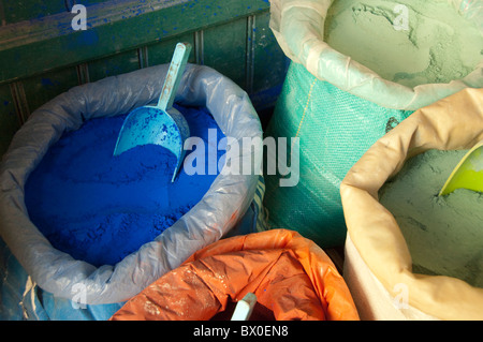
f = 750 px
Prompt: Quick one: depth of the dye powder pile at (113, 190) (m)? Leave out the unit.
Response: 1.326

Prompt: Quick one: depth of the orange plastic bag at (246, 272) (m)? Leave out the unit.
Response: 1.166

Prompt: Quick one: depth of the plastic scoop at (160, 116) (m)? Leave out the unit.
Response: 1.383

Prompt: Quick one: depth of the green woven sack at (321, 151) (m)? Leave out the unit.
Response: 1.378

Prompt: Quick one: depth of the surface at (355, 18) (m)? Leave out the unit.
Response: 1.408

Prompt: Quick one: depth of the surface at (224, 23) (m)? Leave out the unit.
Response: 1.527

